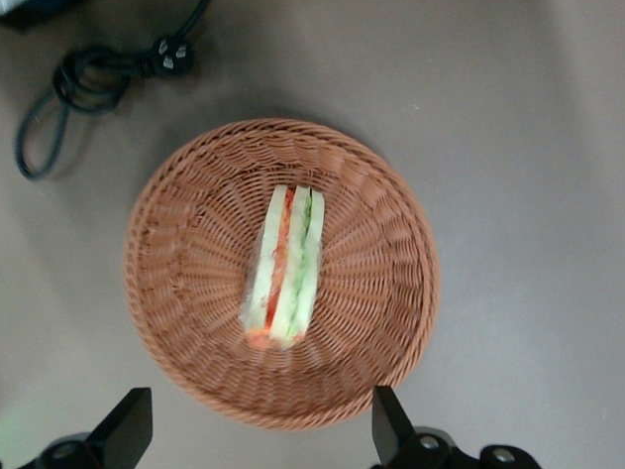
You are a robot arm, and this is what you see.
pixel of the sandwich: (283, 268)
plug position in the image: (172, 57)
